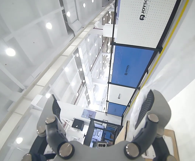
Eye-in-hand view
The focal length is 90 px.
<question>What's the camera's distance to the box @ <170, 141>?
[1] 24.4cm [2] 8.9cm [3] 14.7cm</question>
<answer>1</answer>
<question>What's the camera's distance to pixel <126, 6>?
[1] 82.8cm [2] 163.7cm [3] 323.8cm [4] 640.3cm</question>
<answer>2</answer>
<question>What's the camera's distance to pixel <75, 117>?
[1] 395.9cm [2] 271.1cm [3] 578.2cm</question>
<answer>1</answer>
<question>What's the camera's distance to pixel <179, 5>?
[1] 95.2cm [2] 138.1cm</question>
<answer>2</answer>
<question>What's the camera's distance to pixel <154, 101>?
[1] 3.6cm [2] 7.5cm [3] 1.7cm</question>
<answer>2</answer>
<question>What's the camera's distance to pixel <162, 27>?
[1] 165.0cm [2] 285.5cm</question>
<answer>1</answer>
